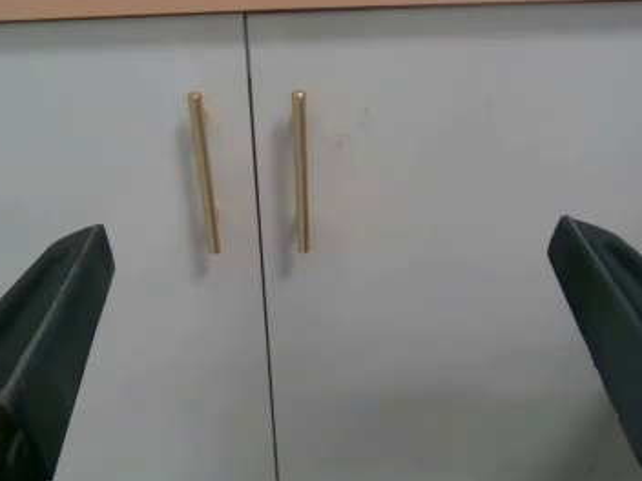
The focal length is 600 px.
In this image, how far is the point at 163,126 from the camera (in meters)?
0.464

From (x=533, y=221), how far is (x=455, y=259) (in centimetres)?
7.4

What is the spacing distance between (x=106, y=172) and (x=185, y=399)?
0.896ft

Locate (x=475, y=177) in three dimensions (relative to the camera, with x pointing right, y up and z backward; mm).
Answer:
(127, 51, -506)

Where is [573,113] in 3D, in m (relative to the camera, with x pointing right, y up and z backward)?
(0.196, 0.098, -0.481)

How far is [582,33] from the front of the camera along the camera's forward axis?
1.469ft

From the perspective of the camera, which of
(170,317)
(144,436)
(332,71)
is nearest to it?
(332,71)

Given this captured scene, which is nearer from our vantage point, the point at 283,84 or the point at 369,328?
the point at 283,84

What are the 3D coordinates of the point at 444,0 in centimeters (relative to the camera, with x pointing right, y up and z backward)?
(8.4, 16.4, -42.3)

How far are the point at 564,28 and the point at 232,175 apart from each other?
27.1cm

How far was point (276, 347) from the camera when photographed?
1.952 feet

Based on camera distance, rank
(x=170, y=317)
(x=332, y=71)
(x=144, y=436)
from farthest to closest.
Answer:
(x=144, y=436) > (x=170, y=317) > (x=332, y=71)

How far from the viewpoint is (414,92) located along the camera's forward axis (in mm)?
462

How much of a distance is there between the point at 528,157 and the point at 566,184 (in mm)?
46

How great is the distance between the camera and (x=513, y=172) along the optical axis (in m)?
0.505

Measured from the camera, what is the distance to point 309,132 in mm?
474

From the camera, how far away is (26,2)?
406mm

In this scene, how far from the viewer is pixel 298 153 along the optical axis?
455mm

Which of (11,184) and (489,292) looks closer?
(11,184)

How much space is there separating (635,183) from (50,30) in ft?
1.570

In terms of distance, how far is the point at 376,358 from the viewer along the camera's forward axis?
24.02 inches

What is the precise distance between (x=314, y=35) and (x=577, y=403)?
0.492 meters
